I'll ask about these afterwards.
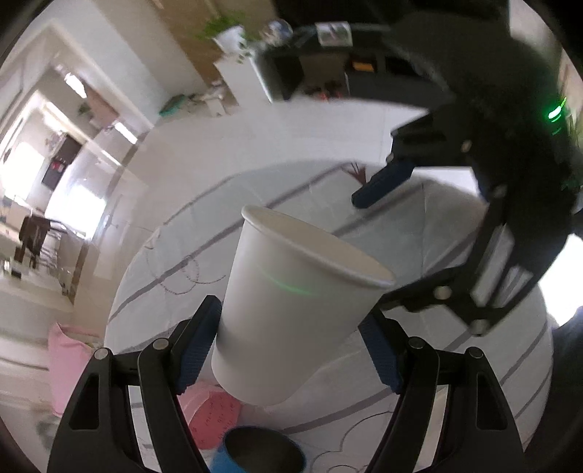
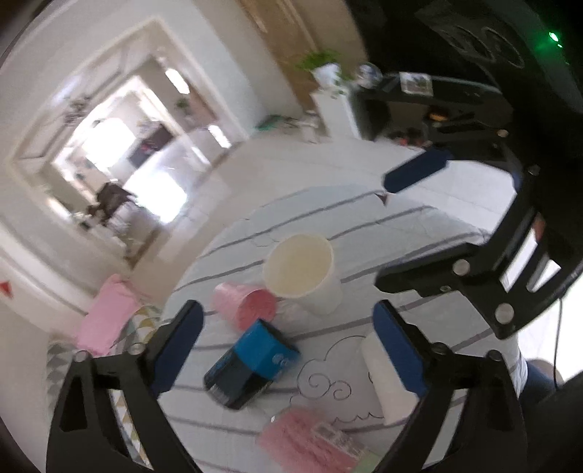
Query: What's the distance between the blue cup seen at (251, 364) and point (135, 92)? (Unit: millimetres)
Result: 5479 mm
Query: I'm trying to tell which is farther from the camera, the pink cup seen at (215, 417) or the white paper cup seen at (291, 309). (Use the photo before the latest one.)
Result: the pink cup
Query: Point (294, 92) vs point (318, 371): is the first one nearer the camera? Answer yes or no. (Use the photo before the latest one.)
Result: no
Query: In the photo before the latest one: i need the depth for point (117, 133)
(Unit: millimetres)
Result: 2470 mm
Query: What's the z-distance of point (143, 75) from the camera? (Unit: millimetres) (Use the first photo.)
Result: 1535 mm
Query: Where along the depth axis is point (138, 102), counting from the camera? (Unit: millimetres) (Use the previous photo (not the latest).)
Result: 1637 mm
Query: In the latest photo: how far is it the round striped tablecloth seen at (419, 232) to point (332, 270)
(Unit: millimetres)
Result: 146 mm
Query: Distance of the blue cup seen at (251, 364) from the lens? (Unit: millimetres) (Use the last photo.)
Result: 200 mm
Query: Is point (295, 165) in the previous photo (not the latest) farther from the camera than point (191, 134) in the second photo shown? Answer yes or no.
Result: no
